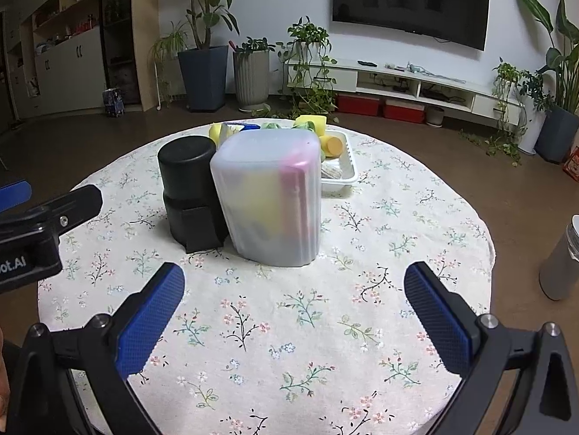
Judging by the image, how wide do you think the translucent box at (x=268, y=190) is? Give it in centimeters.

The translucent box at (x=268, y=190): about 10.0 cm.

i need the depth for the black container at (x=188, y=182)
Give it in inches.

I'd estimate 10.5 in.

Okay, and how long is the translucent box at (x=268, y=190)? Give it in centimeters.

Probably 15.0 cm.

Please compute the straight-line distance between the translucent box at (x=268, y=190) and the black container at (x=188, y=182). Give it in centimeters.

About 9.3 cm apart.

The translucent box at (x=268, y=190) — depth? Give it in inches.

Its depth is about 9.5 in.

